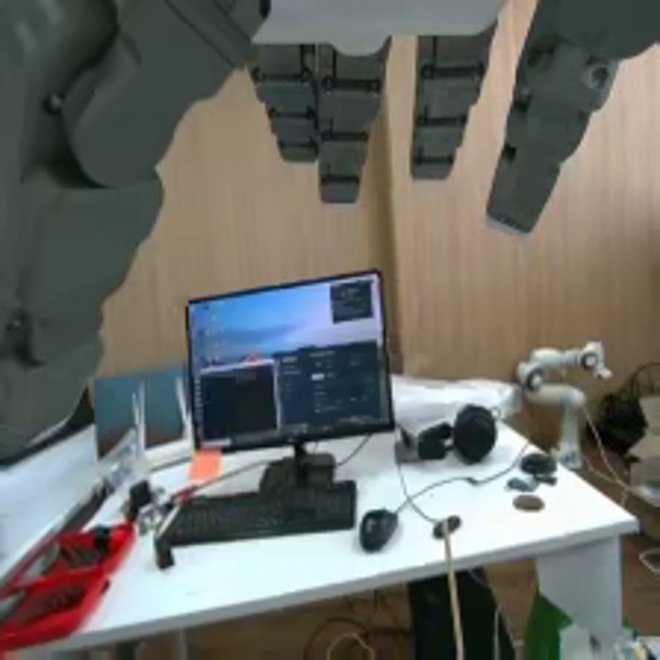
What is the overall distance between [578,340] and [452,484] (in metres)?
2.382

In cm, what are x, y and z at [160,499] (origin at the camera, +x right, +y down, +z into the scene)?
(-46.0, 34.1, 106.3)

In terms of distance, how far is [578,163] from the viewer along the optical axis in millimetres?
2749

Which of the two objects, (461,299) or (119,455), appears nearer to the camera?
(119,455)

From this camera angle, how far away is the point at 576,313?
281.1cm

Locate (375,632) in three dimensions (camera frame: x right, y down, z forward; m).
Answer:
(0.168, 0.928, 1.627)

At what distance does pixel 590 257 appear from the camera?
2.798m

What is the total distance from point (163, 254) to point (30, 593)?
2.184 m

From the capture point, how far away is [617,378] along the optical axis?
286.0 cm

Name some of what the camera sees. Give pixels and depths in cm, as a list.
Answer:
- monitor (290, 355): 107.3 cm
- white desk (296, 567): 75.9 cm
- keyboard (266, 511): 92.0 cm

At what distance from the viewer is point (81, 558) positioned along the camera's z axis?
860 mm

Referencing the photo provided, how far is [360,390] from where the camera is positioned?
1.051m

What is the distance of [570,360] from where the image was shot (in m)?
2.526

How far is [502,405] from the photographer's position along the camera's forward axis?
3.779 feet

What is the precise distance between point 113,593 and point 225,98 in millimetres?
2515

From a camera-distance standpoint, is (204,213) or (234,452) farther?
(204,213)

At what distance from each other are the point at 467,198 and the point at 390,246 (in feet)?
1.755

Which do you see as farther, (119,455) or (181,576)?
(119,455)
